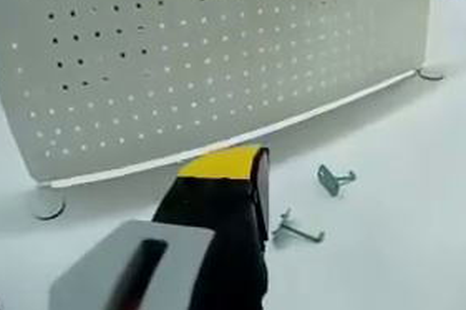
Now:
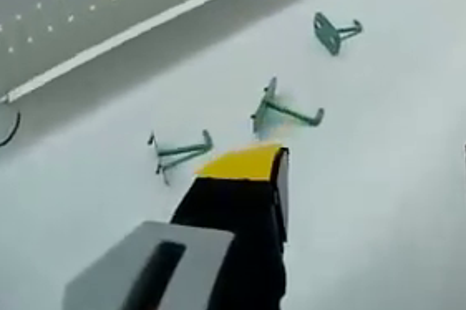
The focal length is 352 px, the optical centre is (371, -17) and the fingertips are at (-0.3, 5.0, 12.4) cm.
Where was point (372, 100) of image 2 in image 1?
[363, 231]
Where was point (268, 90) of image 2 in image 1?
[284, 217]
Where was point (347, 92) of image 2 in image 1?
[346, 224]
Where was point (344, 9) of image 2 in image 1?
[343, 162]
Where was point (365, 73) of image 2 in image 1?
[359, 212]
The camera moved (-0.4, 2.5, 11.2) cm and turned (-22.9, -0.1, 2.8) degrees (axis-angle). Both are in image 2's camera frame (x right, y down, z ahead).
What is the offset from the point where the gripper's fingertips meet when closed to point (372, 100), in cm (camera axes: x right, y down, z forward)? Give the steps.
Same point in image 1: (363, 231)
Lens distortion: too large to triangulate
Depth by eye ≈ 25.0 cm
Right of the camera ≈ 0.0 cm
Down from the camera ≈ 8.6 cm
From the fingertips = (right, down, depth) − fingertips = (0.0, 8.6, 25.0) − (-0.3, 5.0, 12.4) = (0.3, 3.6, 12.6) cm
Would closing now pinch that exact spot? no
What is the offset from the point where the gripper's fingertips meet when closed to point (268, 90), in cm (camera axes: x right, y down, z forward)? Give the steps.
Same point in image 1: (284, 217)
Lens distortion: too large to triangulate
Depth by eye ≈ 23.4 cm
Right of the camera ≈ -7.3 cm
Down from the camera ≈ 7.6 cm
From the fingertips = (right, down, depth) − fingertips = (-7.3, 7.6, 23.4) − (-0.3, 5.0, 12.4) = (-7.0, 2.6, 11.0) cm
Would closing now pinch that exact spot? no
